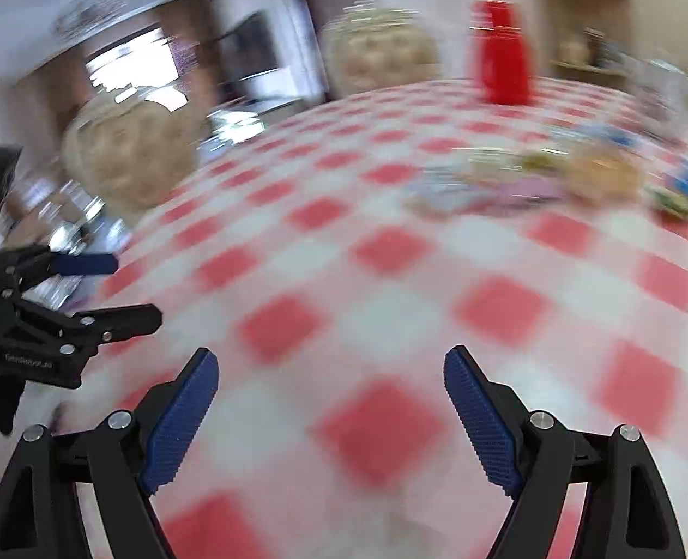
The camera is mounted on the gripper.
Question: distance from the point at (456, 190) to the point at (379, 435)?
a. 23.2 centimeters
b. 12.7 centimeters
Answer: a

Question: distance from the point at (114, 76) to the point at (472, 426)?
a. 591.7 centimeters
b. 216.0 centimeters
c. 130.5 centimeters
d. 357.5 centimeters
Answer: a

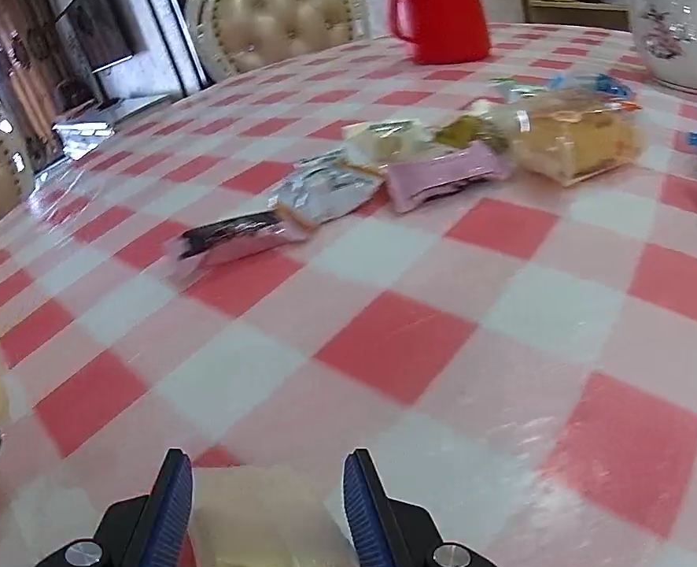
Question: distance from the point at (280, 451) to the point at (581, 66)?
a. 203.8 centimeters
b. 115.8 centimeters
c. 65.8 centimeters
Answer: c

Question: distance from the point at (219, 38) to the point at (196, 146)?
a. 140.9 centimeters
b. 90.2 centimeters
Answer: b

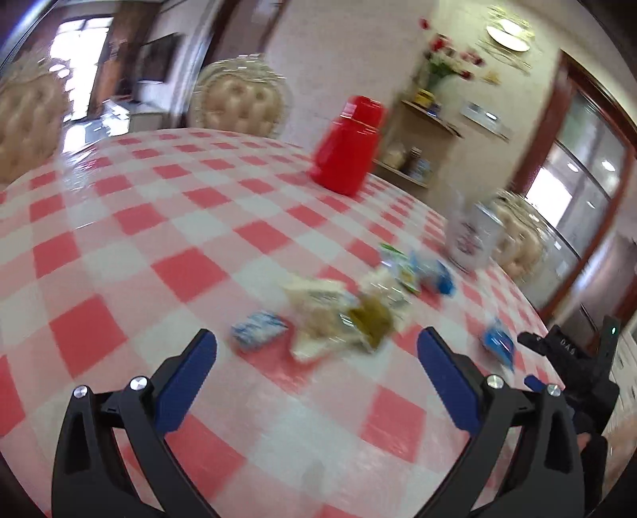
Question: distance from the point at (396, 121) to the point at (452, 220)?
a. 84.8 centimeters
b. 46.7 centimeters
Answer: a

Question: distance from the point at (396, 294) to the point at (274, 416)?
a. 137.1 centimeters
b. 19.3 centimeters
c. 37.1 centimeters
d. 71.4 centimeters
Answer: b

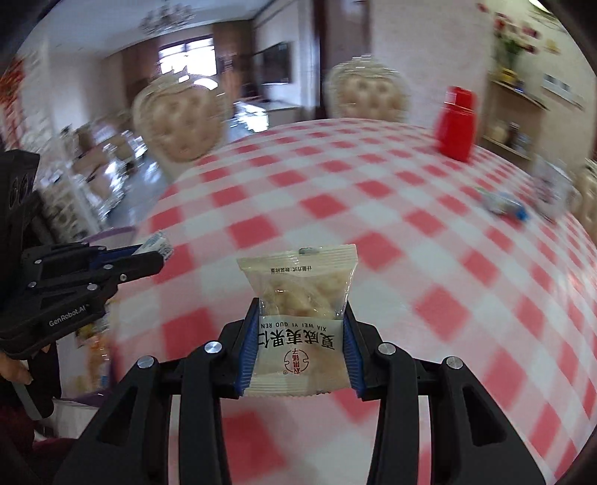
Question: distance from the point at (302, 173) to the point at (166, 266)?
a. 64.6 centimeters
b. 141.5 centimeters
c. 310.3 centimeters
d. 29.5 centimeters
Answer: d

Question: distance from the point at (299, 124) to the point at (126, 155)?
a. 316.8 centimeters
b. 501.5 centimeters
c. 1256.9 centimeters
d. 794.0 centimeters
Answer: a

